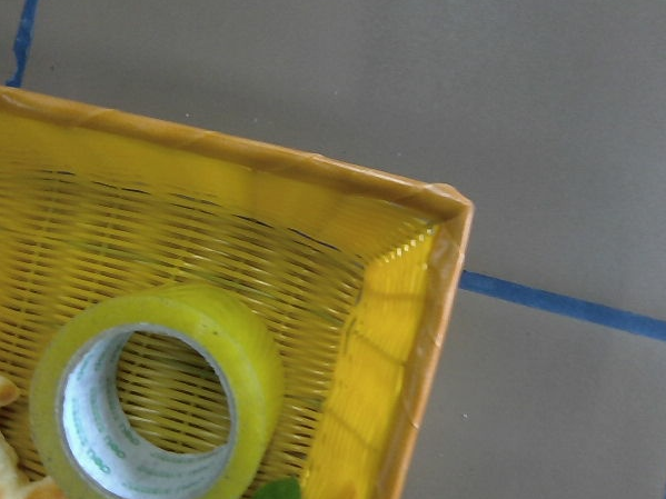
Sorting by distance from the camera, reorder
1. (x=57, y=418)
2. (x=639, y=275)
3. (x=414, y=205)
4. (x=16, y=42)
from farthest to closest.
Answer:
(x=16, y=42)
(x=639, y=275)
(x=57, y=418)
(x=414, y=205)

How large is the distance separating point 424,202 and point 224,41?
0.15 metres

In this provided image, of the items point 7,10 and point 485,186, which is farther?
point 7,10

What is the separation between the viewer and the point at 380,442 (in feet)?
0.71

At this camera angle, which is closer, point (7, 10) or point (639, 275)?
point (639, 275)

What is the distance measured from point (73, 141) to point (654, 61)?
0.29 metres

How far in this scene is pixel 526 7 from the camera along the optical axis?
0.27 m

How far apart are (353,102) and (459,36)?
2.59 inches

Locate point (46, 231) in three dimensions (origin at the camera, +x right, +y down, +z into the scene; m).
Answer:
(-0.156, -0.010, 0.281)

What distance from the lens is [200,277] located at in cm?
27.4

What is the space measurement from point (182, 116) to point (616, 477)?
301mm

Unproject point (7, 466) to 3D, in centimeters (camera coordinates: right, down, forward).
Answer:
(-17.1, 11.4, 26.9)

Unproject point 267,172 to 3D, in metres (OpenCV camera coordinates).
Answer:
(-0.028, -0.032, 0.218)

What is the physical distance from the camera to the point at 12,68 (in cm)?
29.4

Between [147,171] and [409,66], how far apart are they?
146 mm

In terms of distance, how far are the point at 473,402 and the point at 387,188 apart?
133 millimetres

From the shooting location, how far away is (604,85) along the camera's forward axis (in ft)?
0.87

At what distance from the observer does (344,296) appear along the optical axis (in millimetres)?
268

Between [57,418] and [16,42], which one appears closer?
[57,418]

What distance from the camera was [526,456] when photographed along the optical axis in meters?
0.27

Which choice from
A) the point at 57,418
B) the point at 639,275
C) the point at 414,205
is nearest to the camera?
the point at 414,205

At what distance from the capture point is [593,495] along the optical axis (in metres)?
0.27

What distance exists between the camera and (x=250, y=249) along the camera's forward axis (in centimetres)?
27.2
